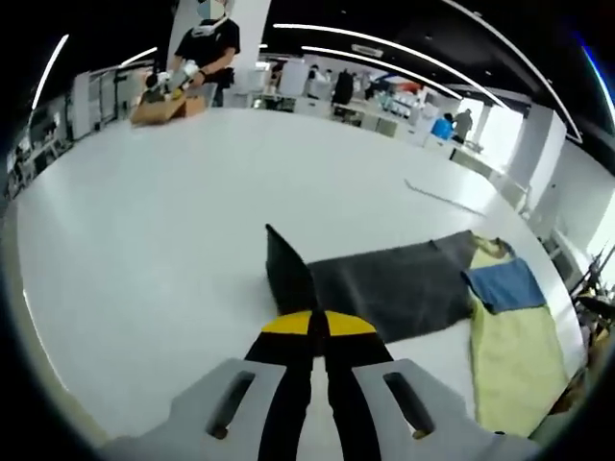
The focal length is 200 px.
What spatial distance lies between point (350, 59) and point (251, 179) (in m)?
6.303

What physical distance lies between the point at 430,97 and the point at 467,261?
603.0 centimetres

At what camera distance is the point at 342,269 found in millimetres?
224

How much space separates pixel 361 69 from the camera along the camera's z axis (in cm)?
450.0

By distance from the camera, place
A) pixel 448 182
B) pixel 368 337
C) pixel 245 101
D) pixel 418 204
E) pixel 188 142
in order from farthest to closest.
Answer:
1. pixel 245 101
2. pixel 448 182
3. pixel 188 142
4. pixel 418 204
5. pixel 368 337

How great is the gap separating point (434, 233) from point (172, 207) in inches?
17.50

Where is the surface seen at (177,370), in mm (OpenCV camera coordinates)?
(-116, 120, 107)

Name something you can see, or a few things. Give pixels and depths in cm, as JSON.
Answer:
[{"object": "dark grey sleeve", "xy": [384, 288], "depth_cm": 21.2}, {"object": "white table", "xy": [143, 240], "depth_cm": 19.7}]

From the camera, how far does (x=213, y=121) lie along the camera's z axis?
2.211 ft

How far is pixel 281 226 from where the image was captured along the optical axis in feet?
0.889

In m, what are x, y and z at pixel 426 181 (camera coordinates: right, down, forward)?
(0.324, -0.132, 0.532)

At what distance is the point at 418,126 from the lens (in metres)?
2.054

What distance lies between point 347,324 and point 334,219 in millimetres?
215

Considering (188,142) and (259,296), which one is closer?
(259,296)

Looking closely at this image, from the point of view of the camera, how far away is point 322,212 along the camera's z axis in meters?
0.312

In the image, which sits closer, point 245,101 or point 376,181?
point 376,181

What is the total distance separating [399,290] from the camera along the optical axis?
0.695 ft

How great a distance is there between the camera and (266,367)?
60 mm
